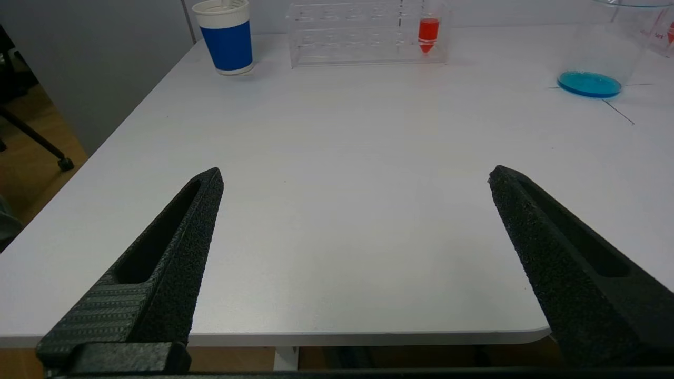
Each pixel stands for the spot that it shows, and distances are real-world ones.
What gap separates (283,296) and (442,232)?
130 mm

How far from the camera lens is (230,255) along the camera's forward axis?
0.26m

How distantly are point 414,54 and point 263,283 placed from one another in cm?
42.2

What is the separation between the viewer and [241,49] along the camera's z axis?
0.50 metres

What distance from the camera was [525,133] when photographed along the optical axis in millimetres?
359

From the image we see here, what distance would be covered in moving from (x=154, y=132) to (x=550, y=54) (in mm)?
571

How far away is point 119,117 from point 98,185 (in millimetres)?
725

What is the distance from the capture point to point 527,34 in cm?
58.1

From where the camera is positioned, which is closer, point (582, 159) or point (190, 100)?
point (582, 159)

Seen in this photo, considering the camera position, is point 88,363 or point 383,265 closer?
point 88,363

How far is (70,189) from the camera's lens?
0.33 metres

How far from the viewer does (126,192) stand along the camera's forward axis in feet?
1.06

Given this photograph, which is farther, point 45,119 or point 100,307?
point 45,119

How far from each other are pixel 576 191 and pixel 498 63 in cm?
27.6

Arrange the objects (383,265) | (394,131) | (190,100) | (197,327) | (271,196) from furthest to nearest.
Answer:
(190,100)
(394,131)
(271,196)
(383,265)
(197,327)

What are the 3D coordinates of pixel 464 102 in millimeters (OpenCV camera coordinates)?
(160, -104, 415)

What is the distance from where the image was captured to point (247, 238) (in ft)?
0.89

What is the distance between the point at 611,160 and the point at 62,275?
0.48 metres

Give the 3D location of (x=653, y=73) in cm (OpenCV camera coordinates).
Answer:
(42.2, -14.9, 44.4)

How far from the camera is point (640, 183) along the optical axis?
0.967 ft

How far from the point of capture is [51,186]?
1.50 metres

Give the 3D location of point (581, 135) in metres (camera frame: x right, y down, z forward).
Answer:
(0.259, -0.054, 0.352)

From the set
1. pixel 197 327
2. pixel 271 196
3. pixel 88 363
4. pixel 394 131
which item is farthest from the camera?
pixel 394 131
